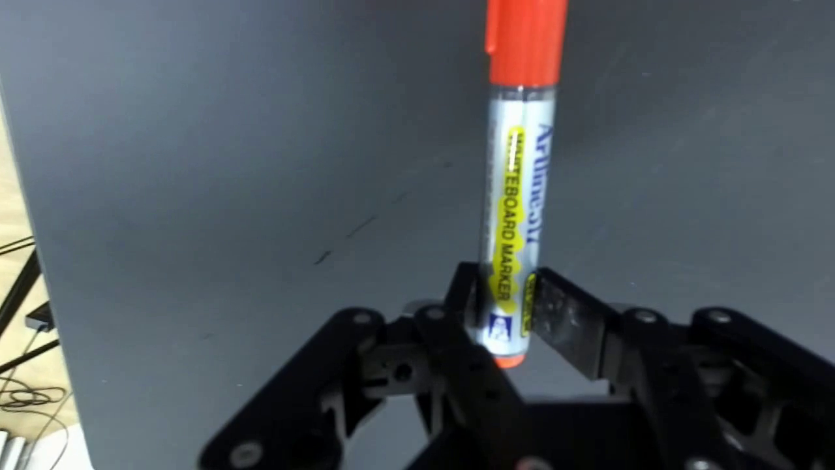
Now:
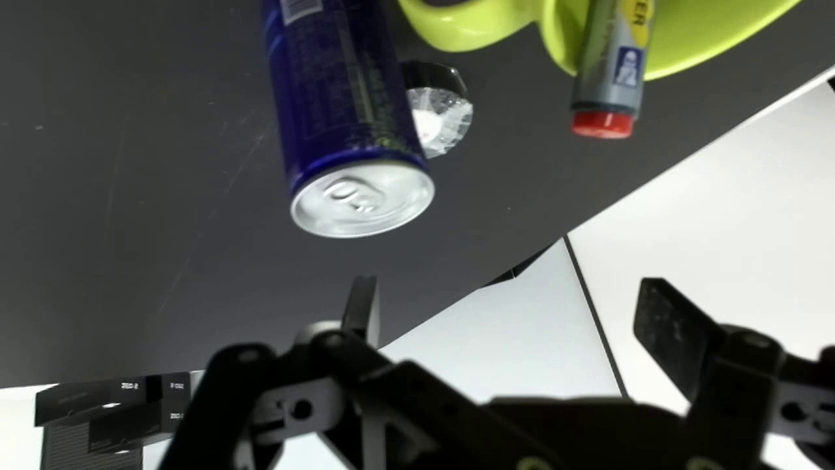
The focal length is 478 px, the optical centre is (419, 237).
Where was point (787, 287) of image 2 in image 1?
out of view
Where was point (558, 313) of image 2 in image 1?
out of view
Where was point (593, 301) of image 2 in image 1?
out of view
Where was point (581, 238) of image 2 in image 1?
out of view
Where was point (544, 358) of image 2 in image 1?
out of view
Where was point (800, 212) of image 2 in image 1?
out of view
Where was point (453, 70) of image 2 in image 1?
out of view
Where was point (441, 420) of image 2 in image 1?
on the gripper
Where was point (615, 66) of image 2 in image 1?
moved
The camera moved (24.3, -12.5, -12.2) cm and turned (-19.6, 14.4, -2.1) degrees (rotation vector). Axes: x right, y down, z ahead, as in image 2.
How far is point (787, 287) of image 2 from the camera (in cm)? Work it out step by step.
Match in image 1: out of view, so can't triangulate
Depth by eye ~ 101.2 cm
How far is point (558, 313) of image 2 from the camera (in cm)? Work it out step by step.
Match in image 1: out of view, so can't triangulate
Depth by eye ~ 114.7 cm
